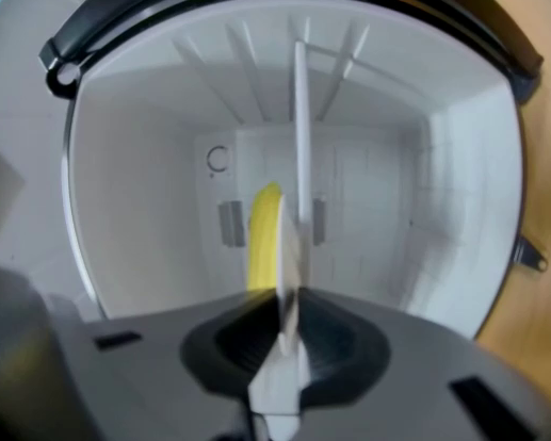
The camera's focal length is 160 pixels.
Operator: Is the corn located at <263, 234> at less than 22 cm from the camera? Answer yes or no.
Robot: yes
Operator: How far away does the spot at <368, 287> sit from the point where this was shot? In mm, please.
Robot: approx. 290 mm
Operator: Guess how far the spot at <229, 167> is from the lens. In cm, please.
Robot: approx. 26.1 cm
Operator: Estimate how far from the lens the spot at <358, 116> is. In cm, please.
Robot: approx. 18.5 cm
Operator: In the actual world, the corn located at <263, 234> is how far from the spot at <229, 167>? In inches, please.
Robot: approx. 6.7 in
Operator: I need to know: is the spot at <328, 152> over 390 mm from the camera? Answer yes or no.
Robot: no
